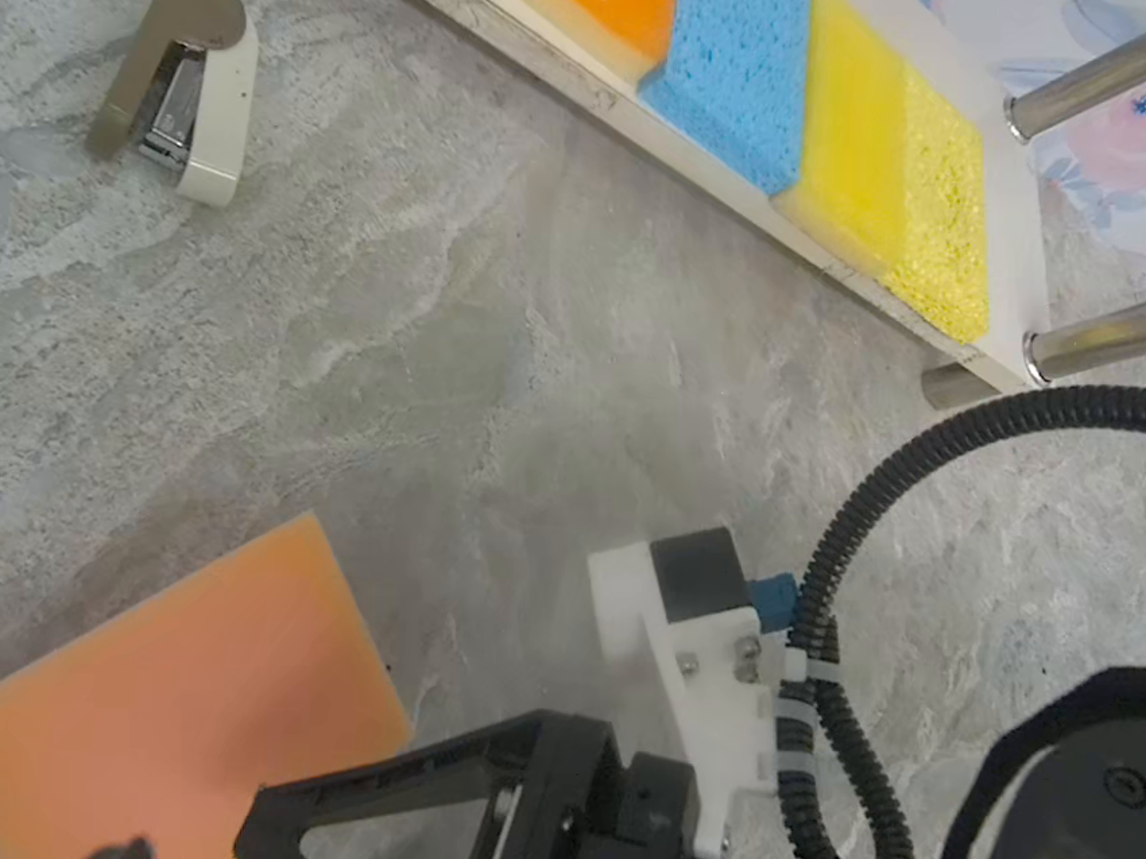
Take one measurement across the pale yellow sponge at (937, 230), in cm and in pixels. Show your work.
Physical size ≈ 12.3 cm
Opposite edges: (937, 92), (937, 328)
Apparent size = 328 − 92 = 236 px
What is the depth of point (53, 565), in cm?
24.6
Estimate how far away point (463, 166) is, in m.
0.369
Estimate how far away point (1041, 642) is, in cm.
56.7
